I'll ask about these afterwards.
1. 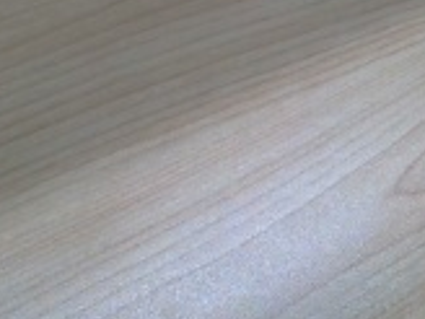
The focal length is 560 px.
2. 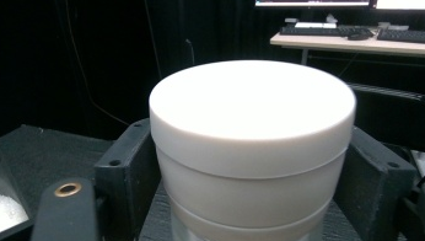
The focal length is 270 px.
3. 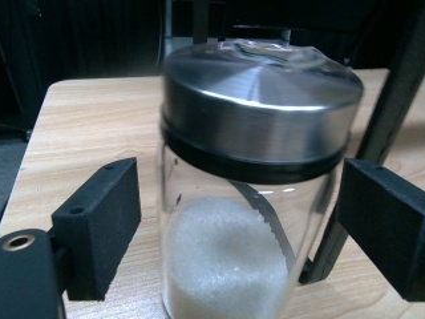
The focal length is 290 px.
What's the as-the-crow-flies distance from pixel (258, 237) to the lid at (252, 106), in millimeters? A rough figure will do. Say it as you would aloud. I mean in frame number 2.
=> thirty-six millimetres
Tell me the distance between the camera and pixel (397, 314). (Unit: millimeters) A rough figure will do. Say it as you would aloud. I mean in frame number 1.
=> one hundred fifty millimetres
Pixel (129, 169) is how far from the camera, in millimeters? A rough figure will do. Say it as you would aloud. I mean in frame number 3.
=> eighty-nine millimetres
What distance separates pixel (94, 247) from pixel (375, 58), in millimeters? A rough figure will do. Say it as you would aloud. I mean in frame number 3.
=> one thousand six hundred fifteen millimetres
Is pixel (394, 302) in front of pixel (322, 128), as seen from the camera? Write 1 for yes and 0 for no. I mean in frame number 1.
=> 1
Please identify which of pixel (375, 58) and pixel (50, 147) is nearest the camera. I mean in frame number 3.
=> pixel (50, 147)
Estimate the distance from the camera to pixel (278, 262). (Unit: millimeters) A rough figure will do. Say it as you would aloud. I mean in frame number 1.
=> one hundred sixty millimetres
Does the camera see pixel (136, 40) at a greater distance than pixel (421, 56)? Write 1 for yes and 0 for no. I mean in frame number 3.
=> 1
